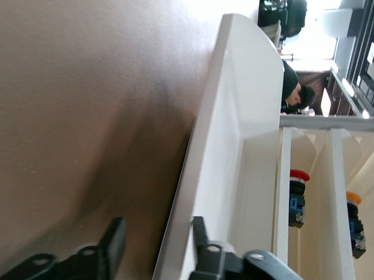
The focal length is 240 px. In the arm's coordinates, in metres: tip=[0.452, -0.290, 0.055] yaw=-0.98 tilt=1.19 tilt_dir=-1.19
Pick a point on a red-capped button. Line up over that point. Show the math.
Red-capped button: pixel (298, 192)
Spot straight below the gripper: (86, 211)
Error right in the picture: about 0.227 m
Error up in the picture: about -0.068 m, ignoring height (the point only appears above the landing spot because of the viewpoint)
Picture right, in the arm's axes = (cos(yaw), sin(yaw)) = (cos(-0.98), sin(-0.98)) = (0.557, -0.830)
Picture up, in the arm's axes = (-sin(yaw), cos(yaw)) = (0.830, 0.557)
Move = error right * picture right + error up * picture up = 0.227 * (0.557, -0.830) + (-0.068) * (0.830, 0.557) = (0.070, -0.226) m
Target = tip + move = (0.452, -0.290) + (0.070, -0.226) = (0.522, -0.516) m
Length of the move = sqrt(0.070^2 + (-0.226)^2) = 0.237 m
Lined up already (within 0.02 m)? 0.237 >= 0.02, so no
